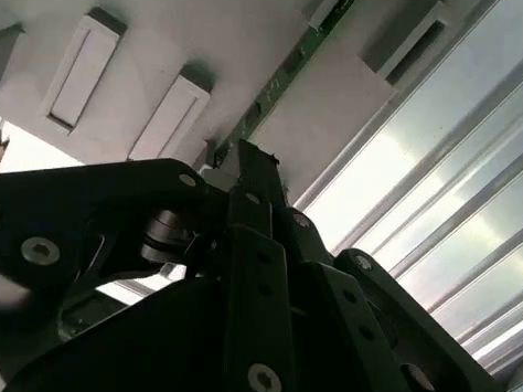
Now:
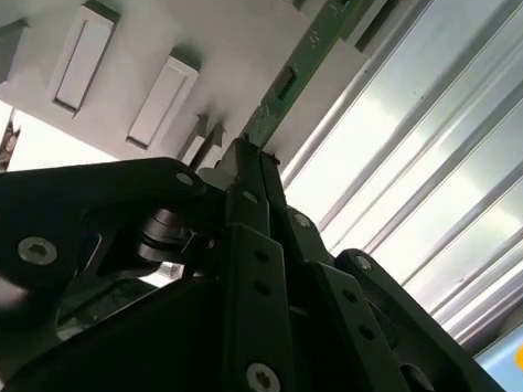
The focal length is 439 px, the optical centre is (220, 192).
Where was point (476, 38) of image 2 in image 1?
[512, 75]
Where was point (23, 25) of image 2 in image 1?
[18, 31]
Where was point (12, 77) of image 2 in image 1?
[3, 87]
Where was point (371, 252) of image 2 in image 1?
hidden
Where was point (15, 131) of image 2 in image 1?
[4, 142]
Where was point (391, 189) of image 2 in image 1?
[406, 228]
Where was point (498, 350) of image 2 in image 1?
out of view
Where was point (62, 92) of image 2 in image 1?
[58, 106]
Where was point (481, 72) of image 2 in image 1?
[514, 111]
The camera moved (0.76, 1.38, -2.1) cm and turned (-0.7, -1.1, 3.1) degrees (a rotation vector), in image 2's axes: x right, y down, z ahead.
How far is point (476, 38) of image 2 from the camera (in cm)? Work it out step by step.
In image 1: (512, 75)
Lens distortion: small
Without the rotation = (512, 75) rotated by (0.7, 1.1, -3.1) degrees = (518, 52)
Parallax in x = 518 - 476 = 42 px
Pixels from centre = 518 - 220 = 298 px
Depth = (focal length · move right - pixels from centre · move ahead) / parallax = (439 · 0.76 - 298 · (-2.1)) / 42 = (333.64 - (-625.8)) / 42 = 959.44 / 42 = 22.8 cm
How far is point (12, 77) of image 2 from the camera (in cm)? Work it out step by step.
In image 1: (3, 87)
Lens distortion: small
Without the rotation = (3, 87) rotated by (0.7, 1.1, -3.1) degrees = (7, 94)
Parallax in y = 94 - 77 = 17 px
Pixels from centre = 94 - 192 = -98 px
Depth = (focal length · move down - pixels from centre · move ahead) / parallax = (439 · 1.38 - (-98) · (-2.1)) / 17 = (605.82 - 205.8) / 17 = 400.02 / 17 = 23.5 cm
